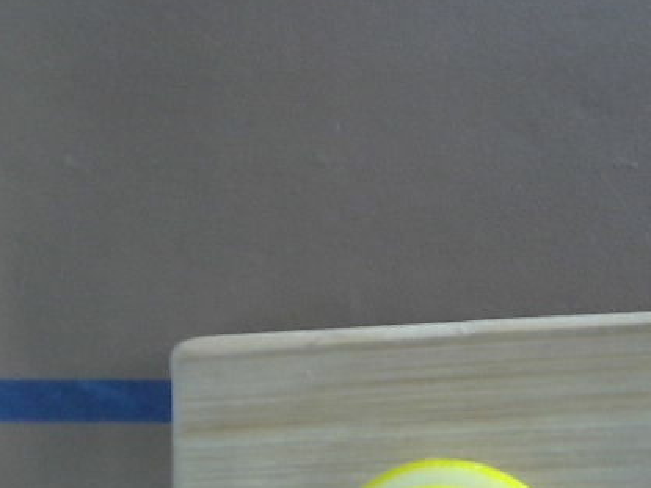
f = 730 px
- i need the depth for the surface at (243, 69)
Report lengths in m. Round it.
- That's 0.19 metres.
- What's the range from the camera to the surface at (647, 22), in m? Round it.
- Close to 0.17 metres.
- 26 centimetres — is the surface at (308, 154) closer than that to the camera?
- yes
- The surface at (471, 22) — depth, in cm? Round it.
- About 18 centimetres.
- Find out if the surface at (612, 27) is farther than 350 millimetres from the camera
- no
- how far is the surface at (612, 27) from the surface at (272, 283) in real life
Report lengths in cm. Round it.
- The distance is about 11 centimetres.
